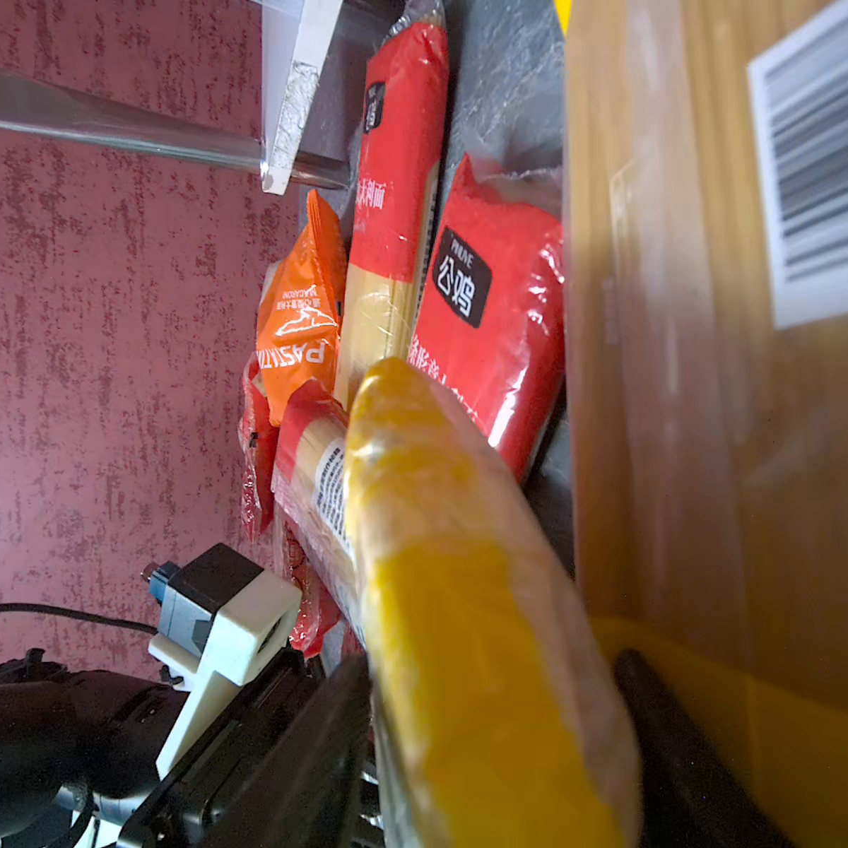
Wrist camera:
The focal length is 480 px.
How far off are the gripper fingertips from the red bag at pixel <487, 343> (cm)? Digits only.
9.2

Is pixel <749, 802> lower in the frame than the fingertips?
yes

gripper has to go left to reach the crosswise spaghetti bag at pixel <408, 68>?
yes

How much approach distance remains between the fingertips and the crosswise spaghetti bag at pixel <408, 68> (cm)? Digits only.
20.0

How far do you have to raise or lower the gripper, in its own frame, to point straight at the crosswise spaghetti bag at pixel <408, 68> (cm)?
up 12.1

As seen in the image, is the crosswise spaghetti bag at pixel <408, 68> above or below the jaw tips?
above

